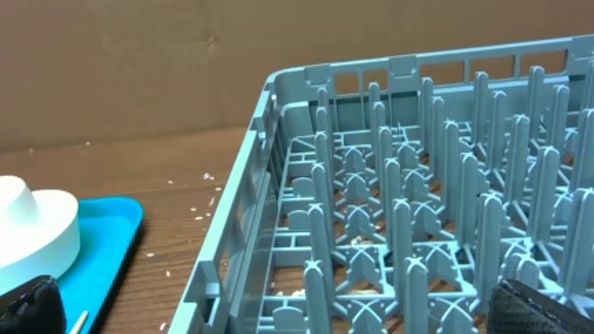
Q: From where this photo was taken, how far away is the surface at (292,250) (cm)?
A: Its depth is about 37.5 cm.
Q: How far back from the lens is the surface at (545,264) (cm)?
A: Its depth is about 32.7 cm.
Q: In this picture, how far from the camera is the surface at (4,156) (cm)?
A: It's 66.1 cm away.
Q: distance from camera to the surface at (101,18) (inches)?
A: Its depth is about 22.4 in.
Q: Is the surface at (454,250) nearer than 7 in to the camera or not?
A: No
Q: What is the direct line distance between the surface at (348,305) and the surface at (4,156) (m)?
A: About 0.612 m, straight-line.
